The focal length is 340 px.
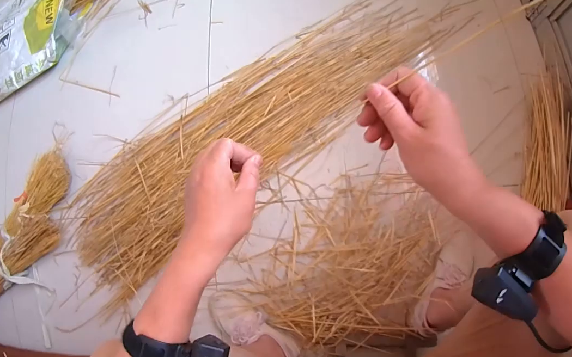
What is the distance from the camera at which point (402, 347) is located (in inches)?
24.71

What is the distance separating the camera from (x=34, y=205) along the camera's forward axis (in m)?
0.733

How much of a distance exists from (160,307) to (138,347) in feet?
0.151

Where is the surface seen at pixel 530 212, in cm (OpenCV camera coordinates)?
(20.0, 2.3, 22.1)

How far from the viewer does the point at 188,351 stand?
0.888 feet

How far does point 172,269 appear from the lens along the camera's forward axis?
0.273 m

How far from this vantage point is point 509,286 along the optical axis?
0.224 metres

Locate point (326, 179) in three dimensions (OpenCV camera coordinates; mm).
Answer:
(85, 2, 713)

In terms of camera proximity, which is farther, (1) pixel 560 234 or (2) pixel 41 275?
(2) pixel 41 275

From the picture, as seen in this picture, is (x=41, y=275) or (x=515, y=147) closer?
(x=515, y=147)

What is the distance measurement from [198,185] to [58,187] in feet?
2.289

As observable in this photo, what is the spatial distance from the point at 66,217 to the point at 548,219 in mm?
999

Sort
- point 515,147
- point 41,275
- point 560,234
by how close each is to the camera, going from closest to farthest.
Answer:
1. point 560,234
2. point 515,147
3. point 41,275

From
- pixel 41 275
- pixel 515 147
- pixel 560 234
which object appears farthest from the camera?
pixel 41 275

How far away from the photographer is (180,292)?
0.883 ft

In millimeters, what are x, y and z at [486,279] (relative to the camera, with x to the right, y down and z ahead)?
(167, 80, 233)

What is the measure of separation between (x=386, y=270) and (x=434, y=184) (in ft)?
1.501

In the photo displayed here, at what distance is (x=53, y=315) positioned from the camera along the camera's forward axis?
2.421 ft

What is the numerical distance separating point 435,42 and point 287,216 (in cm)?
56.2

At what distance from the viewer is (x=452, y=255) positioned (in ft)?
2.065

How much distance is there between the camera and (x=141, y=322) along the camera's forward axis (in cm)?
26.0

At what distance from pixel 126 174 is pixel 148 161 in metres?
0.075
